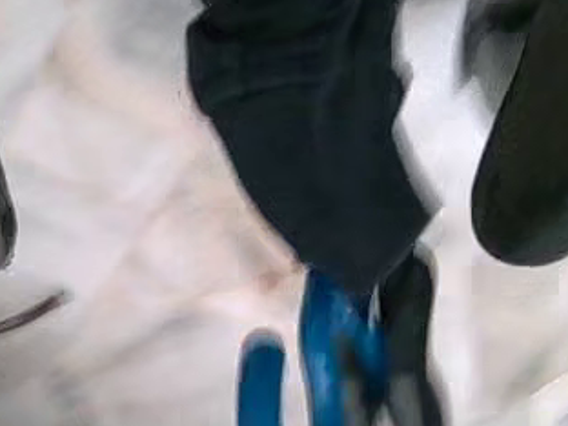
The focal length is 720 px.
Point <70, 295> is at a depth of 1173 mm.
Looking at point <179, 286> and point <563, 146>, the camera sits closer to point <563, 146>.
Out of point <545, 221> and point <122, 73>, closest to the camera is point <545, 221>.
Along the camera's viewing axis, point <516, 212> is 100 mm out.
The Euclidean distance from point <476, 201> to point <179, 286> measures 1072 mm.
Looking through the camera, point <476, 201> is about 116 mm away.
